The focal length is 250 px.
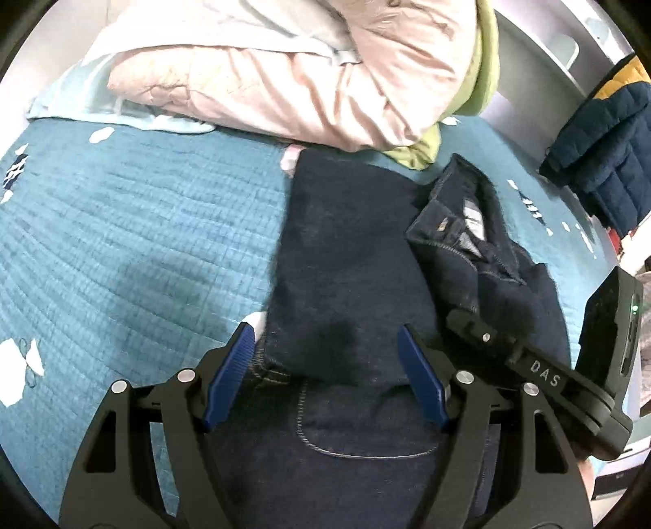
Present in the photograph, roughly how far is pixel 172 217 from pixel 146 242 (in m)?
0.033

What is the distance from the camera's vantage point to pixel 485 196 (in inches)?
12.36

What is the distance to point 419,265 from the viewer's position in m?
0.202

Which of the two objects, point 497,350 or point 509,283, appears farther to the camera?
point 509,283

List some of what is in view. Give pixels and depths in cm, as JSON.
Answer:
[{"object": "bedspread", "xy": [143, 244], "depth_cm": 16.9}, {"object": "jacket", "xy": [346, 252], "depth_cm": 20.0}]

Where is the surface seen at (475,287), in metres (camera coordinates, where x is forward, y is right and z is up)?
(0.174, 0.120, -0.020)

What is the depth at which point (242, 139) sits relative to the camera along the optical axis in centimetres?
25.9

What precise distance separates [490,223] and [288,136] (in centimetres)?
28.6

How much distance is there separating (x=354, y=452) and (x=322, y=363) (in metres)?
0.071

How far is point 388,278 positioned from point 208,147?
23.6 centimetres

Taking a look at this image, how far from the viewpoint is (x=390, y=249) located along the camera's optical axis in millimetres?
207

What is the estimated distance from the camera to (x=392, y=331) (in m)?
0.169

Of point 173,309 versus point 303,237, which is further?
point 303,237

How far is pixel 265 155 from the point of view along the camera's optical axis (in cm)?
25.4

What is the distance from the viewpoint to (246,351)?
9.9cm

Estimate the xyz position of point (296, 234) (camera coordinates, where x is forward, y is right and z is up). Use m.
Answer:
(0.199, -0.024, 0.022)

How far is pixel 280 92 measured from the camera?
207mm
